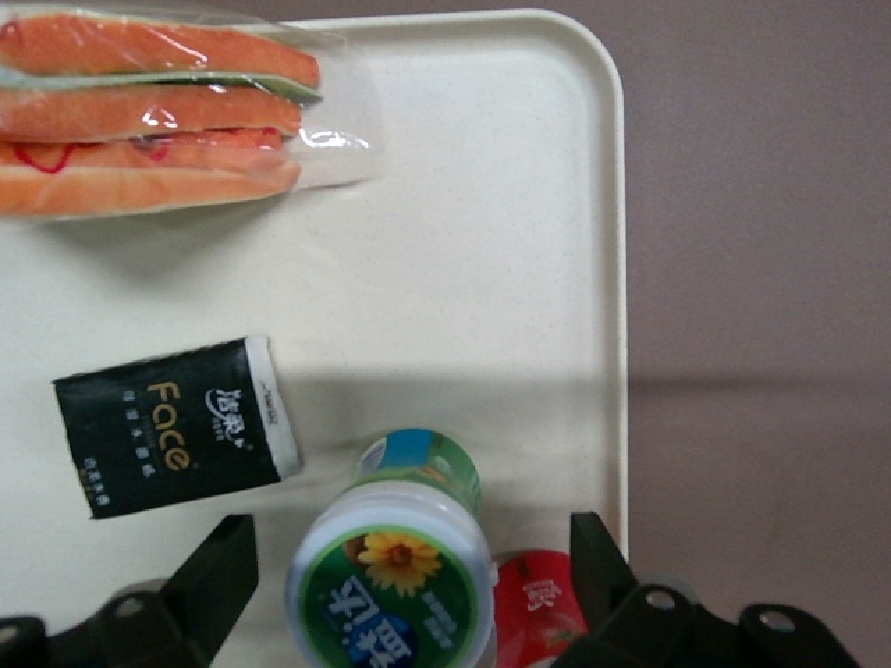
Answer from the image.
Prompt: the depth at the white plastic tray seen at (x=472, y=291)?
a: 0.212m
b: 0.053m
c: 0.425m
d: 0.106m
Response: a

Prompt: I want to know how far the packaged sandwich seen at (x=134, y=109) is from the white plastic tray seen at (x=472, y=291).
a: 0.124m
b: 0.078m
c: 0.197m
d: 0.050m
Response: a

